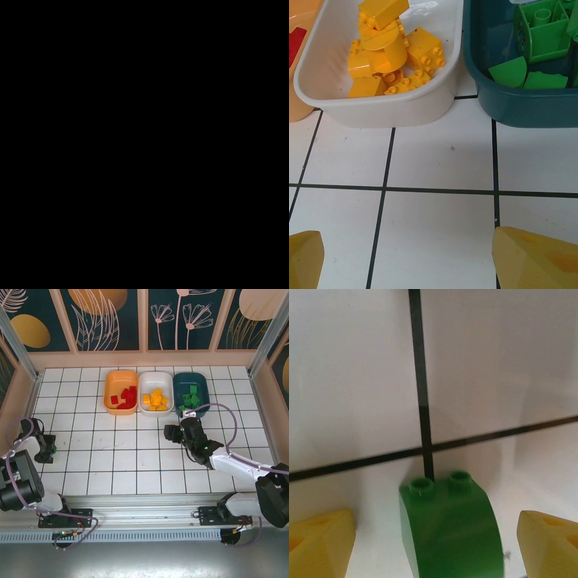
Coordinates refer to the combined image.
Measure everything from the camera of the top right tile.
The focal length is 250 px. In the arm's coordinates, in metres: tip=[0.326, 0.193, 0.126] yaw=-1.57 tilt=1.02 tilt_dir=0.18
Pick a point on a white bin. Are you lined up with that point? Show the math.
White bin: pixel (326, 81)
Going straight down, the gripper lands at: (449, 269)
Offset right in the image ~ -0.114 m
Offset up in the image ~ 0.199 m
Image right, in the arm's axes = (cos(yaw), sin(yaw)) = (cos(-1.57), sin(-1.57)) = (0.001, -1.000)
Image up, in the arm's axes = (-sin(yaw), cos(yaw)) = (1.000, 0.001)
Move = offset right * image right + offset up * image up = -0.114 * (0.001, -1.000) + 0.199 * (1.000, 0.001) = (0.199, 0.114) m
Goal = tip + move = (0.326, 0.193) + (0.199, 0.114) = (0.525, 0.307) m
Distance to move = sqrt(0.199**2 + 0.114**2) = 0.229 m
Lined up (within 0.02 m)? 0.229 >= 0.02, so no
